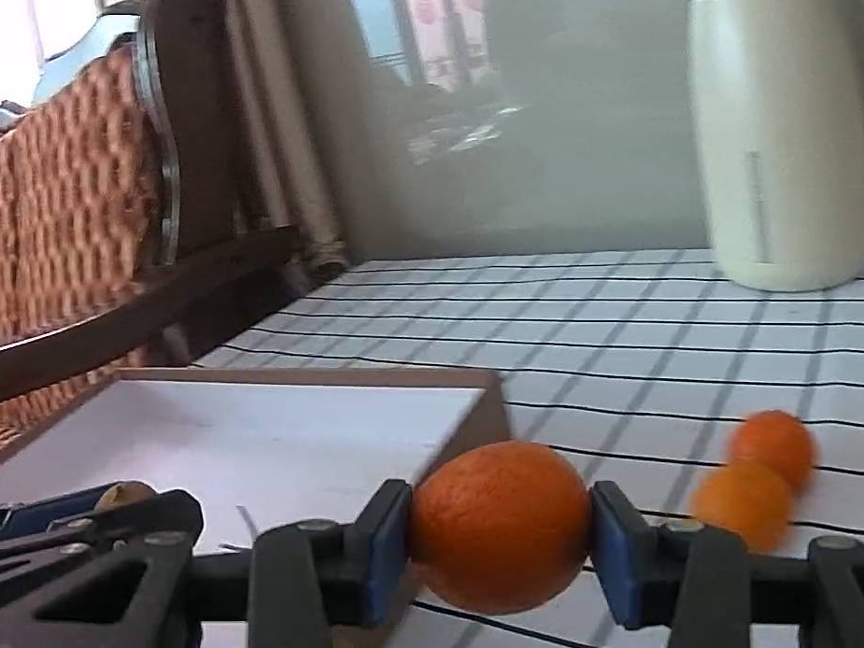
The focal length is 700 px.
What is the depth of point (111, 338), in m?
0.58
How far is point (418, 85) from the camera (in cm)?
71.7
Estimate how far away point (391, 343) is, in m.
0.55
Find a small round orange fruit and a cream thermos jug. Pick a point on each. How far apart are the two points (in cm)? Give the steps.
Small round orange fruit: pixel (499, 525), depth: about 11.7 cm
Cream thermos jug: pixel (774, 83), depth: about 42.0 cm
Difference in the image plane: about 26.9 cm
Depth difference = 42.0 - 11.7 = 30.3 cm
Distance = sqrt(difference in the image plane^2 + depth difference^2) = sqrt(26.9^2 + 30.3^2) = 40.5 cm
